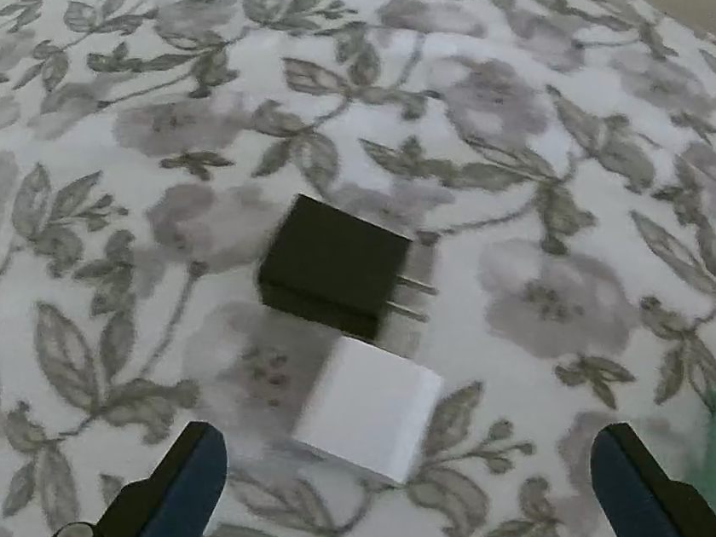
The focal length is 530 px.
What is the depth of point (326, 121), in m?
0.257
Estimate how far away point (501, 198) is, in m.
0.245
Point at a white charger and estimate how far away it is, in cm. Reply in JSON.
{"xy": [366, 412], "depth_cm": 17.5}
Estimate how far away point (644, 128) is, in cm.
27.7
